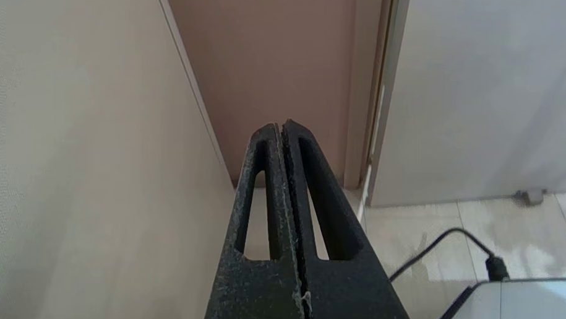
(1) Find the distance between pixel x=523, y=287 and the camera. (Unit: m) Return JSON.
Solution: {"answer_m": 0.541}
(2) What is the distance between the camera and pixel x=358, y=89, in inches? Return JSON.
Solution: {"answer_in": 26.1}
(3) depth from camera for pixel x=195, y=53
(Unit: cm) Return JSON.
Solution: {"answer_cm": 65.7}
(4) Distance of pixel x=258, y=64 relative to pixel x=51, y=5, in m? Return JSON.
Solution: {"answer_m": 0.432}
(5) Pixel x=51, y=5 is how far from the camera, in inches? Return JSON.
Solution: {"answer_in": 9.9}
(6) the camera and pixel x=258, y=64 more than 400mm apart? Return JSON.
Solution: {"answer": true}
